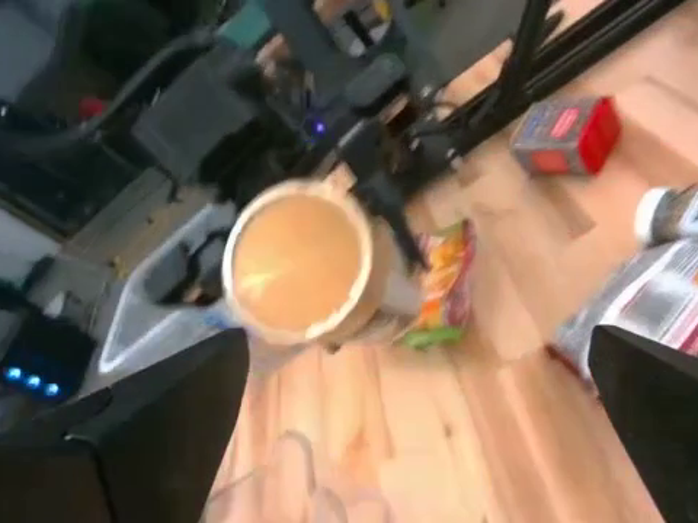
What's the distance to the spot at pixel (93, 180) from the camera position? Roughly is fine. Don't use digits.
Four hundred ninety-six centimetres
Give the depth of the spot at pixel (66, 228) relative to the camera. Roughly is fine. Don't use digits.
Four hundred ninety-five centimetres
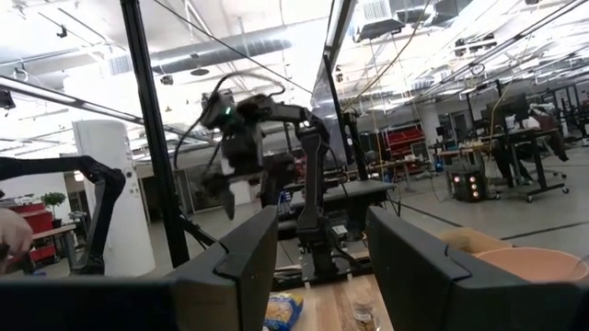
What's the distance to the spot at pixel (137, 147) from the camera position? Roughly is fine. Don't use digits.
Four hundred sixty-three centimetres
Give the depth of the spot at pixel (333, 52) relative to the camera. Roughly is fine. Don't use digits.
Three hundred thirty-two centimetres
